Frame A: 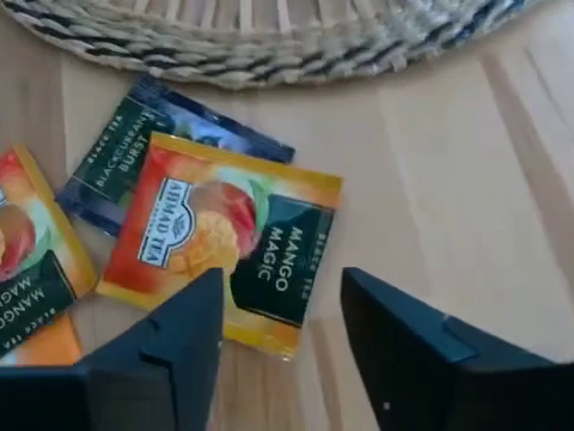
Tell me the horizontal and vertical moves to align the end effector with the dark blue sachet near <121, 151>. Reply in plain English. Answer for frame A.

Shift it 2.6 inches left and 1.0 inches up.

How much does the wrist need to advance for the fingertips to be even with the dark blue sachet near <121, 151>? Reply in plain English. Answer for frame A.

Looks like 2.5 inches.

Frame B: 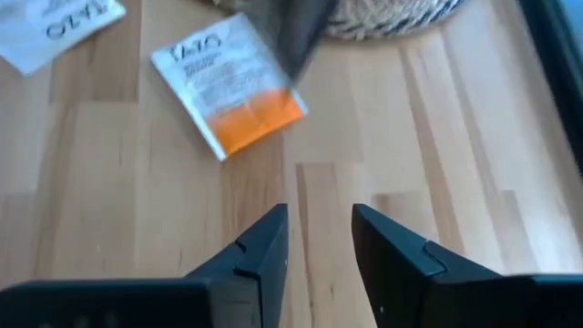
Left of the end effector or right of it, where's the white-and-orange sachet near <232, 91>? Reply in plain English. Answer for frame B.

Left.

